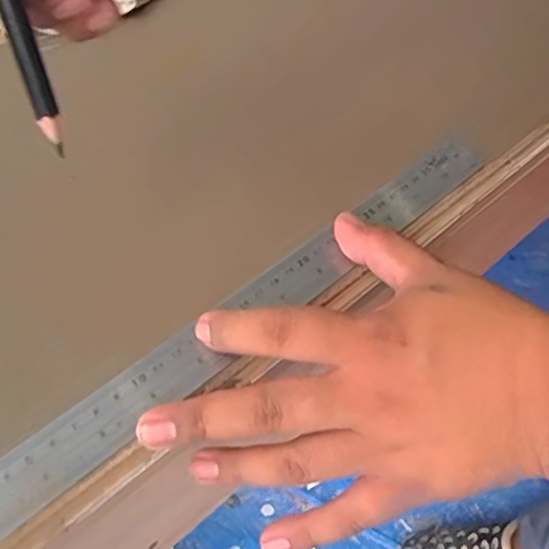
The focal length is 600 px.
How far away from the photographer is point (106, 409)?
254 millimetres

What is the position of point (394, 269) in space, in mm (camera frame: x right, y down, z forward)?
(56, -2, 283)

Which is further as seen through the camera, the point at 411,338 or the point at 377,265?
the point at 377,265

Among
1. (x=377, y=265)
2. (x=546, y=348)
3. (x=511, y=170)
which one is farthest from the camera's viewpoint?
(x=511, y=170)

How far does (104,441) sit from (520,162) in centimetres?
29.4

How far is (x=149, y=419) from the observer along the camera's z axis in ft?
0.803

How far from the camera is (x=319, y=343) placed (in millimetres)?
239

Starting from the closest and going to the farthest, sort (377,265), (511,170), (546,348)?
1. (546,348)
2. (377,265)
3. (511,170)

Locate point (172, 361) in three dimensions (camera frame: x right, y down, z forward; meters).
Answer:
(-0.045, 0.039, 0.269)

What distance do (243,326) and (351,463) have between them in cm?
7.1

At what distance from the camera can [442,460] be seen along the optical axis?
237 mm

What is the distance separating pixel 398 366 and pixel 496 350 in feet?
0.128

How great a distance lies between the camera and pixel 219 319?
10.15 inches

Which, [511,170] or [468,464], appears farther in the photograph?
[511,170]

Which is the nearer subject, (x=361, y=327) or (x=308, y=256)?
(x=361, y=327)

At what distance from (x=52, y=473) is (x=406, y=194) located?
0.226 meters

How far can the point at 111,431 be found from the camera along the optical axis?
0.815ft

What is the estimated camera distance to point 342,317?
0.799ft

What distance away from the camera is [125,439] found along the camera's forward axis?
24.8 centimetres

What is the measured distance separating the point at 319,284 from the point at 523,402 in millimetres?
109

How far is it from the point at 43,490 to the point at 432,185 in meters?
0.249

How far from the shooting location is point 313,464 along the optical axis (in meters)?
0.245

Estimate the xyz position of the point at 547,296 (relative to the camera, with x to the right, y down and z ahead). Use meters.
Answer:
(0.512, 0.041, 1.124)
